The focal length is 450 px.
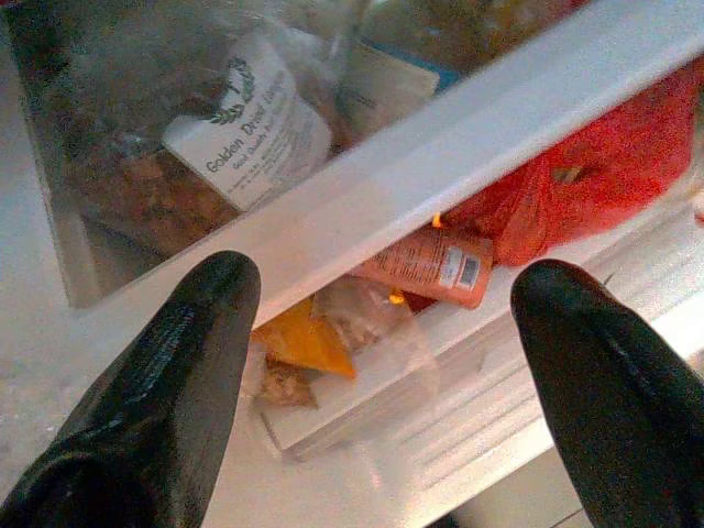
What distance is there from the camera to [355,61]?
0.828ft

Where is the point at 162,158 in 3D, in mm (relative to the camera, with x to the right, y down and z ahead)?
(-83, -44, 189)

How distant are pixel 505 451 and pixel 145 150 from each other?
1.671ft

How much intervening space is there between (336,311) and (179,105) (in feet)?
0.545

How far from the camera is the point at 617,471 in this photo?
67mm

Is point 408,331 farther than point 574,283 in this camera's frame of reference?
Yes

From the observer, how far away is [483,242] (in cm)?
29.8

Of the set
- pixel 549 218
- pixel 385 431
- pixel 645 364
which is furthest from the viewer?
pixel 385 431

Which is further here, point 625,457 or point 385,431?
point 385,431

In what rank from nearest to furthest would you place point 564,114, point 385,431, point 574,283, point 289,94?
point 574,283 → point 564,114 → point 289,94 → point 385,431

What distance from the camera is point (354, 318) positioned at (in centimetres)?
30.9

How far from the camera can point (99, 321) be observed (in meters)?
0.129

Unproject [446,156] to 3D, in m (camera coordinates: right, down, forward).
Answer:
(0.026, -0.031, 0.133)

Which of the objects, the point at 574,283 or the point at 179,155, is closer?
the point at 574,283

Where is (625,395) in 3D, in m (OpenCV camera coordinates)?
(0.038, 0.019, 0.064)

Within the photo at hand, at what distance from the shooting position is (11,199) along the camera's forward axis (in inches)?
6.11

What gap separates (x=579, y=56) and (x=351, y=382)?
0.256 m

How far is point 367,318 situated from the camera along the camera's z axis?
31.0 centimetres

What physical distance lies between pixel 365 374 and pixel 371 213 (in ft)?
0.715

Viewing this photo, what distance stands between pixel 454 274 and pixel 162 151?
7.48 inches

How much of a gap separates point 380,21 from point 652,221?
0.729 ft

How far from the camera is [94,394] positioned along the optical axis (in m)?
0.060

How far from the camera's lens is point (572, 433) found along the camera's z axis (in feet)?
0.261
